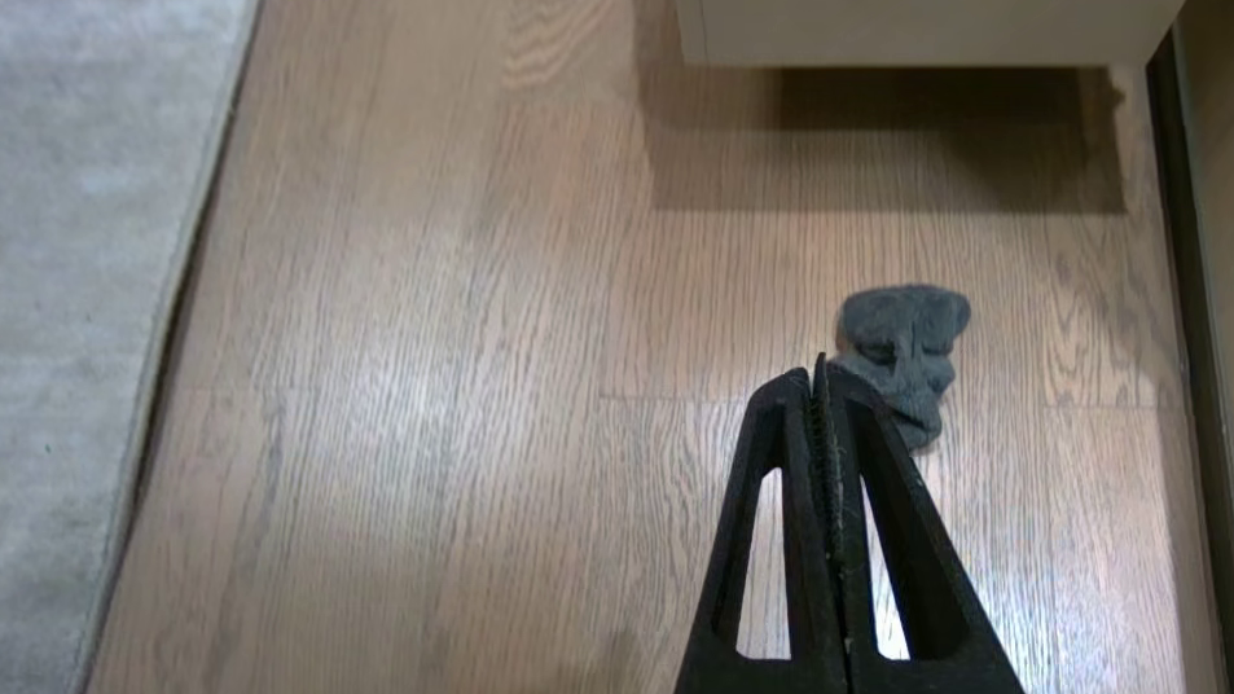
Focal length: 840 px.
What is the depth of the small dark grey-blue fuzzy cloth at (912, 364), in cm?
69.5
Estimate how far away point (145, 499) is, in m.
0.712
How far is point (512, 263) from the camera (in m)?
0.763
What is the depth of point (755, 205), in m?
0.771
